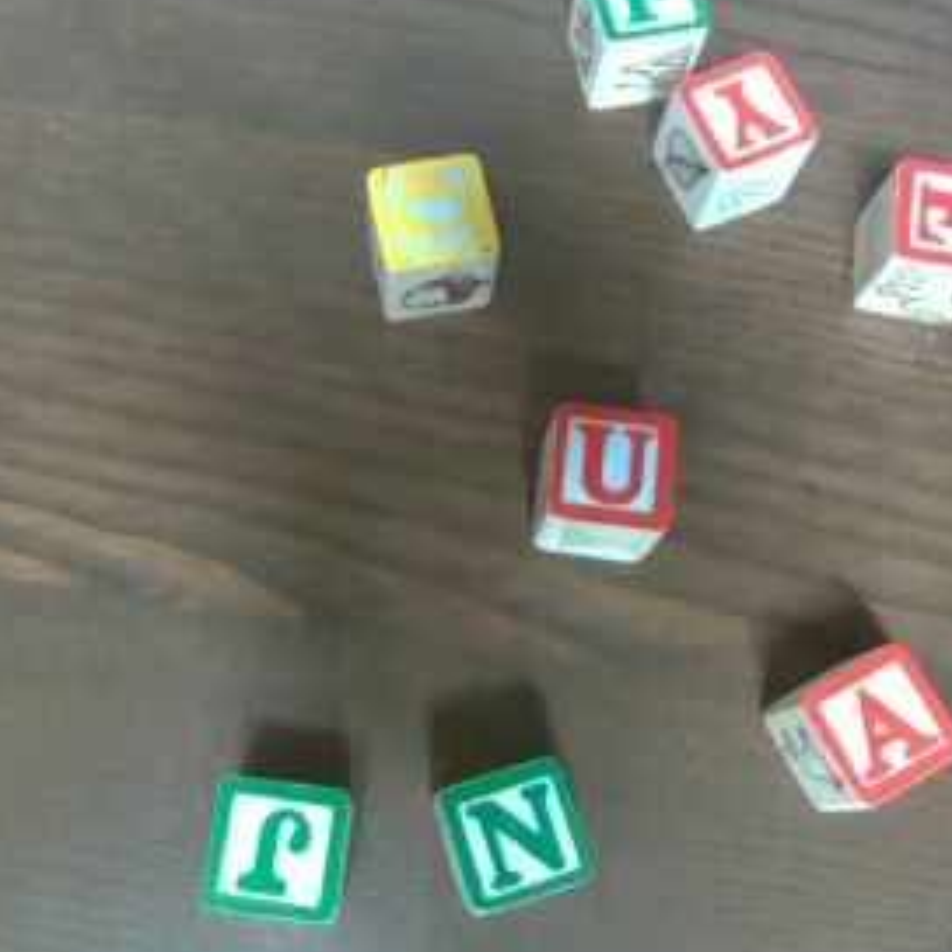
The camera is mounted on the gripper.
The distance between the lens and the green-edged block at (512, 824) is 25.7 centimeters.
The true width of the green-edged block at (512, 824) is 3.0 centimeters.
